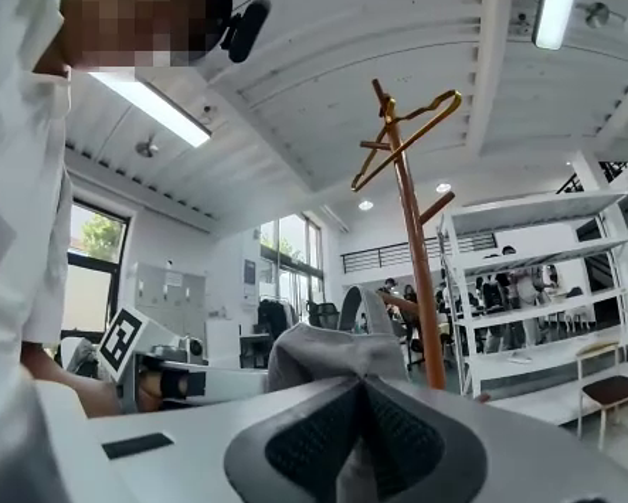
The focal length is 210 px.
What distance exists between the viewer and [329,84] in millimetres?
1510

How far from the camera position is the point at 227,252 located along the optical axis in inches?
148.43

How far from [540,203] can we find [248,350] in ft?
14.164

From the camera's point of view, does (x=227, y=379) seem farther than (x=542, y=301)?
No

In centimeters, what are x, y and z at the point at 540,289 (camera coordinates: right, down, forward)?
(303.5, 46.6, 185.0)

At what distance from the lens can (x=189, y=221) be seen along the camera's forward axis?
314.6 centimetres

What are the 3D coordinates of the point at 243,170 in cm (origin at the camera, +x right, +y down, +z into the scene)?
(-84.8, -94.2, 250.5)

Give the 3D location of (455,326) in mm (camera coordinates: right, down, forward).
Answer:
(1233, 664, 1539)

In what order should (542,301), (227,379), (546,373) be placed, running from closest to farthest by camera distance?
(227,379)
(546,373)
(542,301)

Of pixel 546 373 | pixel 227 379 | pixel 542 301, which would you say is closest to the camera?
pixel 227 379

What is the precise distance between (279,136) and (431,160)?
5.429ft

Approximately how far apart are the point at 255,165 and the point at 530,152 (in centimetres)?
317.4

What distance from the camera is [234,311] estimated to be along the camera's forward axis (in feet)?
11.836

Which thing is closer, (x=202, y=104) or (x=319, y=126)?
(x=202, y=104)

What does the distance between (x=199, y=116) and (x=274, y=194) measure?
54.48 inches

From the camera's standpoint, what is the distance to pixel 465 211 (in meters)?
1.309

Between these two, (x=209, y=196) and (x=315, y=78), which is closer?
(x=315, y=78)

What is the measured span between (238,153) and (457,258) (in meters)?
2.314

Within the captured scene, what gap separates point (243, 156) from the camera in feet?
7.494

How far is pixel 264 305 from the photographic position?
4225 mm

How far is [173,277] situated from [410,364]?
3369 millimetres

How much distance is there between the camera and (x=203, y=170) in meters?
2.442

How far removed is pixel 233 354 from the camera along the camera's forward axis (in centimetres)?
282.0
